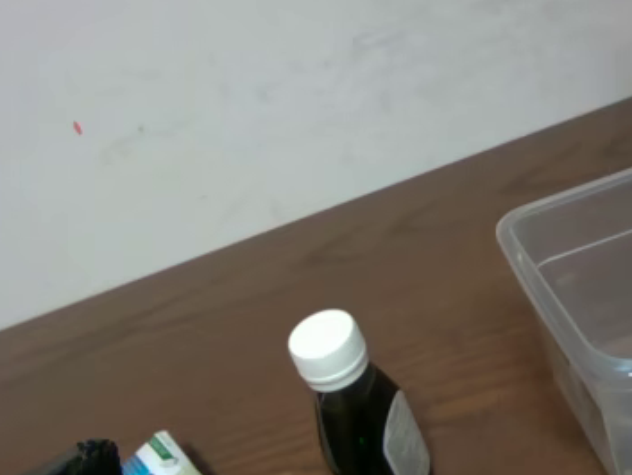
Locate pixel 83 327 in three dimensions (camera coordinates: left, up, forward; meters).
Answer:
(0.231, -0.090, 0.609)

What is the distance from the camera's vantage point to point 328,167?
1.991 ft

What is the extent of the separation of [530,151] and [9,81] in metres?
0.49

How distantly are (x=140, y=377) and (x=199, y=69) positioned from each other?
0.929 ft

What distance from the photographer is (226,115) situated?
22.93 inches

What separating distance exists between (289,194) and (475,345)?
30.7cm

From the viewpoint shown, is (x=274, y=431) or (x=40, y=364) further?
(x=40, y=364)

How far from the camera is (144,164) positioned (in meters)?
0.60

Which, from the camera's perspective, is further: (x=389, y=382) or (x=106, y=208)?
(x=106, y=208)

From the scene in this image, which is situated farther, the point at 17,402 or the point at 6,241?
the point at 6,241

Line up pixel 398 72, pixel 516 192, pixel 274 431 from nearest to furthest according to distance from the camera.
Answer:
1. pixel 274 431
2. pixel 516 192
3. pixel 398 72

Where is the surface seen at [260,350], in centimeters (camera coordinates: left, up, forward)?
(4.2, -8.7, 45.4)

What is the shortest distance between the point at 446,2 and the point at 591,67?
0.547ft

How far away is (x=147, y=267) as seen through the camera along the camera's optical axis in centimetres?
65.1

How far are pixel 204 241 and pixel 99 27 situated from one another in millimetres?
224

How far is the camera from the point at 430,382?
351 mm

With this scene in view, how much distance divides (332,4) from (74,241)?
13.96 inches

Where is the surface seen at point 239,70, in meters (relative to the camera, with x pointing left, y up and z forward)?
(0.070, 0.156, 0.565)

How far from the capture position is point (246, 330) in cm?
48.5

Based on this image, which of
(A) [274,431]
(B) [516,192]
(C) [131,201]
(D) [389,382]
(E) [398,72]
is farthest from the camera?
(C) [131,201]

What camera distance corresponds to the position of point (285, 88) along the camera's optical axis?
1.877 ft

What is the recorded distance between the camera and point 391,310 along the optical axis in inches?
17.00

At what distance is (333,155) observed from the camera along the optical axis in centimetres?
60.2
